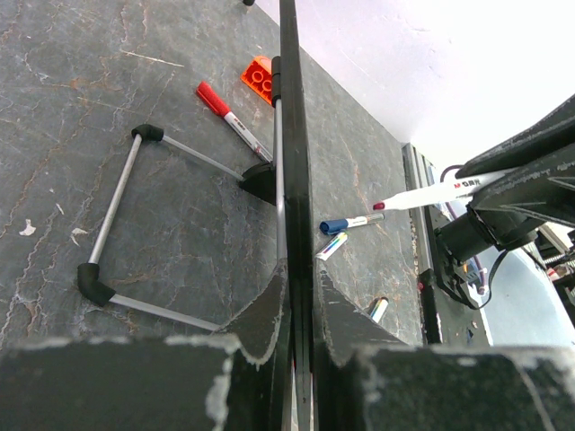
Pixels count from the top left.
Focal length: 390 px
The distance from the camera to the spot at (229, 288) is two hundred eighty-six millimetres.
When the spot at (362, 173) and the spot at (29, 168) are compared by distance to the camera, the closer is the spot at (29, 168).
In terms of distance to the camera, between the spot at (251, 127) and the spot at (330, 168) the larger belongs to the spot at (330, 168).
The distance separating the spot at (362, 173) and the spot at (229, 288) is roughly three hundred forty millimetres.
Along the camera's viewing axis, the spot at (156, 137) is three hundred nineteen millimetres out.
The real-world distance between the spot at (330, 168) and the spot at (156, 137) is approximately two hundred forty-five millimetres.
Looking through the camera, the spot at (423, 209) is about six hundred twenty-one millimetres away.
